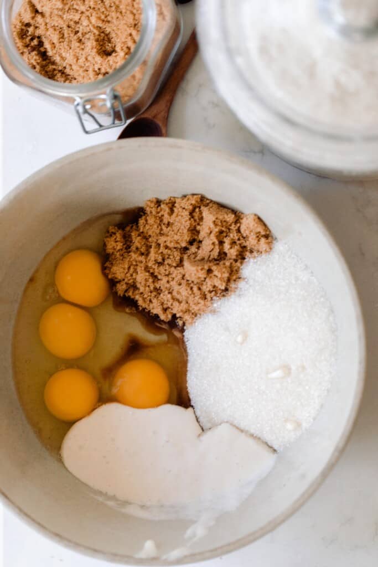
Depth estimate for the wooden spoon, please. Report lengths in cm. A rough figure will do. Tell me briefly.
Depth: 72 centimeters.
how wide the raw egg at (x=81, y=278) is in cm? A rough figure will do. Answer in a sentence.
My estimate is 4 centimeters.
What would you say the width of the sugar pile is in cm? A rough figure will do. Tell me briefly.
Something like 10 centimeters.
How much is the width of the metal jar clasp in cm? A rough figure will do. Tell me briefly.
About 3 centimeters across.
